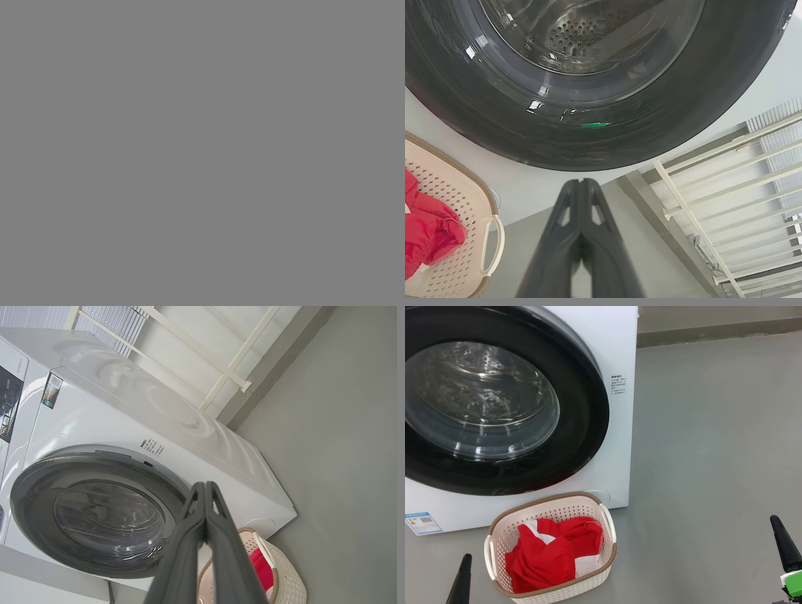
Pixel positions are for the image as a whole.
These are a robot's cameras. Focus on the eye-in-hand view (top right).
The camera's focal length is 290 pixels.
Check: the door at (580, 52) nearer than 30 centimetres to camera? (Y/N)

N

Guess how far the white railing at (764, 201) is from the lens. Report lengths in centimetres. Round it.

198

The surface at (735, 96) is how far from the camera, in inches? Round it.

15

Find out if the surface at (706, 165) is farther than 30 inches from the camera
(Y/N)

Y

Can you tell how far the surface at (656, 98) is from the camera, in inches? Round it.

16

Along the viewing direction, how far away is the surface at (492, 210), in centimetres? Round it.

51

